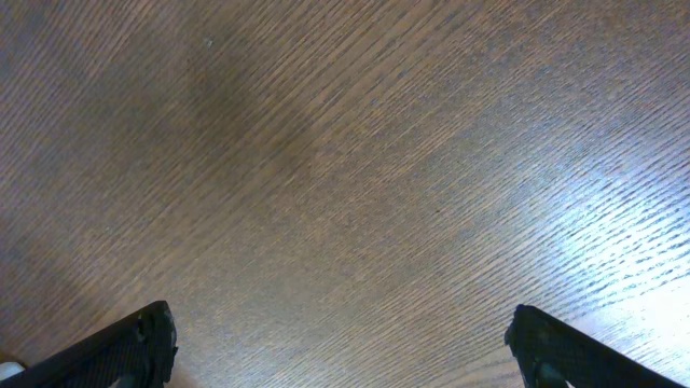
depth from camera for point (685, 129)
=> 16.0cm
camera to point (439, 106) distance pls
=> 16.8cm
Guess how far point (527, 161) is from the lens.
=> 17.0cm
What's the z-distance of point (631, 22) from the camera?
=> 15.2cm
Estimate the camera's range to point (383, 118).
=> 17.1cm
distance from camera to point (298, 188)?
=> 18.4cm
Say the depth of point (660, 313).
=> 18.3cm
